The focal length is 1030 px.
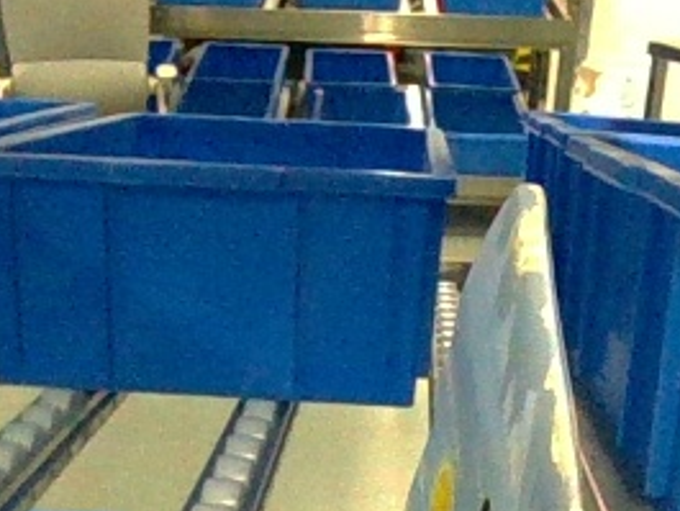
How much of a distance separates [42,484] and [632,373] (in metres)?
0.380

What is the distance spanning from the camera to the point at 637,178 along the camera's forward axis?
549 mm

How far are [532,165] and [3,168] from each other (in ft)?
1.701

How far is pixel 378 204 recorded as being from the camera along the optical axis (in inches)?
27.96

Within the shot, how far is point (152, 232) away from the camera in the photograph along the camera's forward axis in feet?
2.369

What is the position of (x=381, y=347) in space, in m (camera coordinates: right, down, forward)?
(0.030, 0.067, 0.739)

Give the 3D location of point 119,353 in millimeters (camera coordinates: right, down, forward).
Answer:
(-158, 71, 748)

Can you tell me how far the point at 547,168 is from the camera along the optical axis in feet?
3.077

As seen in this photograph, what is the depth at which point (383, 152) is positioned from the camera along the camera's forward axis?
1.081 metres

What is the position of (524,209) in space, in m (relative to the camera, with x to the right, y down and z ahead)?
(0.023, -0.006, 0.128)

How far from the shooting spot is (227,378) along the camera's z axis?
74.9 centimetres

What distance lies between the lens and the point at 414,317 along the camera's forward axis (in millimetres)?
733

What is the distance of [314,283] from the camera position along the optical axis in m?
0.726

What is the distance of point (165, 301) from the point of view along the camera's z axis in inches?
28.94

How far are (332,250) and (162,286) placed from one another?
0.402 feet
